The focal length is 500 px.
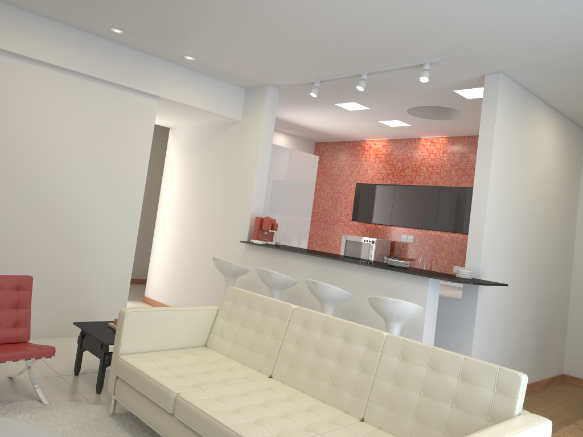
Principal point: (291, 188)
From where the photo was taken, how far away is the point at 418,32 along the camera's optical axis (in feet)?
13.7

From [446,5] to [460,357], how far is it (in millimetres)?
2443

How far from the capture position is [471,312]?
4684mm

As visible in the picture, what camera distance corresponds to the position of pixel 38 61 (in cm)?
500

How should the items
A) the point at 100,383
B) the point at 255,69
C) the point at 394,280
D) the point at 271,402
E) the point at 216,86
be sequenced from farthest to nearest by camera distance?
the point at 216,86 > the point at 255,69 > the point at 394,280 > the point at 100,383 > the point at 271,402

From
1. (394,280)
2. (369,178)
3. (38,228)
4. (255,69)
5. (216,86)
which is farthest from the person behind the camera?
(369,178)

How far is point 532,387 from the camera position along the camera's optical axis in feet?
18.3

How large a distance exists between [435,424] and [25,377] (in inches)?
127

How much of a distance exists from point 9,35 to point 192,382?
374cm

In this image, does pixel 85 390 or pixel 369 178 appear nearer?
pixel 85 390

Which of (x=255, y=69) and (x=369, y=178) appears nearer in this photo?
(x=255, y=69)

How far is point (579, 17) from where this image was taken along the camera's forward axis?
140 inches

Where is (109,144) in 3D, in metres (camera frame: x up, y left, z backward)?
(0.48, 2.01, -5.56)

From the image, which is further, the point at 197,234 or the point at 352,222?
the point at 352,222

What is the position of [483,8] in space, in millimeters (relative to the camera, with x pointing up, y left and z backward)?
(1293, -1376, -3619)

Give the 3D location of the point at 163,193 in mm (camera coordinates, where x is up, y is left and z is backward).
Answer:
(-78, 1995, -7868)

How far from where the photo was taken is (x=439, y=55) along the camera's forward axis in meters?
4.62

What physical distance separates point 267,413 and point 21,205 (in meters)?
3.53

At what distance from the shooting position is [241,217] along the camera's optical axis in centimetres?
636

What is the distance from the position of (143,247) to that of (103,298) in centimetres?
409

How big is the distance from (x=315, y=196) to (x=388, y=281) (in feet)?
17.2

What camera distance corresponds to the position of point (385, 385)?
281 cm

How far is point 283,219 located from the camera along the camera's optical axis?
6849mm
